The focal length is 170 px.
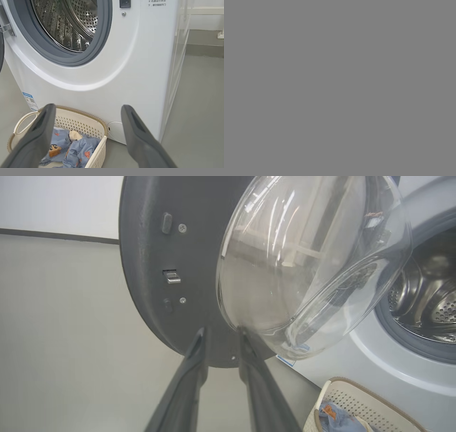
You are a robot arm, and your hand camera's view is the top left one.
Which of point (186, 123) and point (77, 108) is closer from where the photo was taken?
point (77, 108)

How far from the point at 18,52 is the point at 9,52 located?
51 mm

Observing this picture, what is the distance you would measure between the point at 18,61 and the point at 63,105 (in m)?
0.232

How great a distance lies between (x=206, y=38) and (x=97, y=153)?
3.138 feet

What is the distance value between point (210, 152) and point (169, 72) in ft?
1.175

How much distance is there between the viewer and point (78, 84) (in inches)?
20.24

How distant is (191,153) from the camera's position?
55.9 cm

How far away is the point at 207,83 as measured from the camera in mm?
840

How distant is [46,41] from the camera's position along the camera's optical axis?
522mm

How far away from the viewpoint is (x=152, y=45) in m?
0.337

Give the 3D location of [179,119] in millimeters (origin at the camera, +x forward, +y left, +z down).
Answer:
(675, -248, 133)

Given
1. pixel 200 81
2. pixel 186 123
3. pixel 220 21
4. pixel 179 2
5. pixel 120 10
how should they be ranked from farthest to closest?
pixel 220 21
pixel 200 81
pixel 186 123
pixel 120 10
pixel 179 2

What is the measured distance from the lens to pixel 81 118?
1.849 ft

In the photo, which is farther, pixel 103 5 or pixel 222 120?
pixel 222 120

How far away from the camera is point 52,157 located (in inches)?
20.09

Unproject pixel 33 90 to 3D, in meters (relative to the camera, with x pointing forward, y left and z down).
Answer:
(0.631, 0.313, 0.027)

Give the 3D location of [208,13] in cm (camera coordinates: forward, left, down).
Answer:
(100.0, -52.6, -38.8)

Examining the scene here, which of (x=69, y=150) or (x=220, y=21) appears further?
(x=220, y=21)

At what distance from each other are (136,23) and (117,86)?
0.163m

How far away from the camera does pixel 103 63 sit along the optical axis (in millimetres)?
432

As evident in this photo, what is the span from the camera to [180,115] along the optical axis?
0.692m

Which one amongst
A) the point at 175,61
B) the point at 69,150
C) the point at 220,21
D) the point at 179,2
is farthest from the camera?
the point at 220,21

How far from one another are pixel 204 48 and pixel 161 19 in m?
0.822
